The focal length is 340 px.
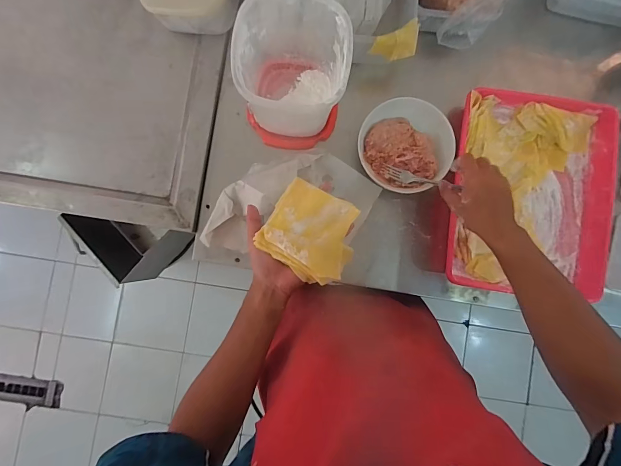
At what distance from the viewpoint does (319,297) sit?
0.615 meters

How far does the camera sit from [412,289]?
0.657 m

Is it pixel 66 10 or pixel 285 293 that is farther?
pixel 66 10

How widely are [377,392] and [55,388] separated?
5.480ft

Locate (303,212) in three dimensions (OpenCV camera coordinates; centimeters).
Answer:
(-1.1, -3.1, 52.1)

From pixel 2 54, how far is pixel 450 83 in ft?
2.858

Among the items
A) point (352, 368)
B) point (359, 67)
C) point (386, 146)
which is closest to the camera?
point (352, 368)

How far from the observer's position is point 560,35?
68.9 centimetres

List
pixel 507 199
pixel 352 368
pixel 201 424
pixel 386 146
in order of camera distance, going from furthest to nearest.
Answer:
1. pixel 386 146
2. pixel 507 199
3. pixel 201 424
4. pixel 352 368

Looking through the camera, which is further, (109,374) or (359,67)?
(109,374)

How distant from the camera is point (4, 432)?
1429 mm

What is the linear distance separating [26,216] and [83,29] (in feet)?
3.692

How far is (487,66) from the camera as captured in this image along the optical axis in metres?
0.711

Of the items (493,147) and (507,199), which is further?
(493,147)

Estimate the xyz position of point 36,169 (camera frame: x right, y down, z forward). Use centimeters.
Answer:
(-52.0, -12.0, 65.1)

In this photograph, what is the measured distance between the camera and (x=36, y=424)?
4.727 feet

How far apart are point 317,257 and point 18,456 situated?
1.787 meters

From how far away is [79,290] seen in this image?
1455mm

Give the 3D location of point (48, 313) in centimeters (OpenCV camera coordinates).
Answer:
(-110.9, 34.1, 145.5)

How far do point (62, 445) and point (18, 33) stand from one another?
1.636 meters

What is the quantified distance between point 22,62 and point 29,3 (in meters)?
0.112

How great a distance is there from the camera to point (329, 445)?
25.0cm

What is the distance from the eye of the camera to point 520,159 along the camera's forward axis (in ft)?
2.106
